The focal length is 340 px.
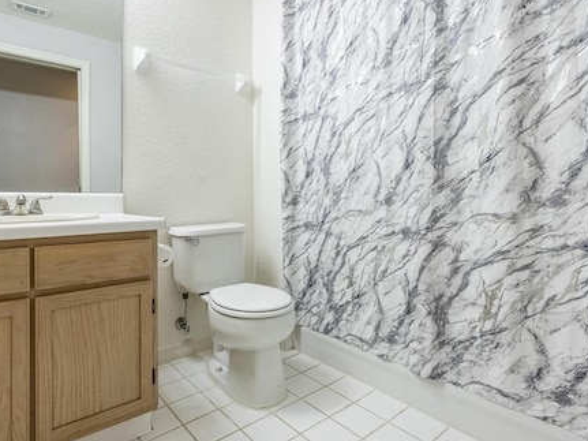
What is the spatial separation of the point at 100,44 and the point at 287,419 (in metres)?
1.95

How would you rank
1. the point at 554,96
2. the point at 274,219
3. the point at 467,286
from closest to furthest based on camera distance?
the point at 554,96, the point at 467,286, the point at 274,219

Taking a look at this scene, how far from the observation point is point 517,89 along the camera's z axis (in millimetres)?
1233

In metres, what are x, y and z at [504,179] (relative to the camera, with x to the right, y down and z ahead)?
(0.72, -0.15, 1.28)

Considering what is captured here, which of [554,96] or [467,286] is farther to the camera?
[467,286]

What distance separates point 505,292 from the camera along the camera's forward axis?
4.32 feet

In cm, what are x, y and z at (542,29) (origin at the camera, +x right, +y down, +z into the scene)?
(80, -63, 118)

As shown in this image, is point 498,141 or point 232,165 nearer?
point 498,141

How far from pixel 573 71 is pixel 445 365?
1138 mm

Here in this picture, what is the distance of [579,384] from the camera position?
3.96 feet

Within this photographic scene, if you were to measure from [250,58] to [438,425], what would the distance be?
2191mm

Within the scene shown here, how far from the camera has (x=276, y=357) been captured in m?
1.62

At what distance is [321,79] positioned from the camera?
73.2 inches

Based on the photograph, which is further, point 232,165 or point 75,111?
point 232,165

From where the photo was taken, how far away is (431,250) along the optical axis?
4.88 ft

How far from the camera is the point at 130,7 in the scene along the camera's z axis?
164 cm

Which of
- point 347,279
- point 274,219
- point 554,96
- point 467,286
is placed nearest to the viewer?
point 554,96

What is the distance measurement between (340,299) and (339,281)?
0.30 ft

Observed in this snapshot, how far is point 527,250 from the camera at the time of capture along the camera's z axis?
127cm

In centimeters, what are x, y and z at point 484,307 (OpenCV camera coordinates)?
(68, 31, 137)

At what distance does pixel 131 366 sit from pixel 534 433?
4.64ft

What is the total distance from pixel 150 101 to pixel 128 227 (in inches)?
35.3

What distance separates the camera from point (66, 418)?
1.07m
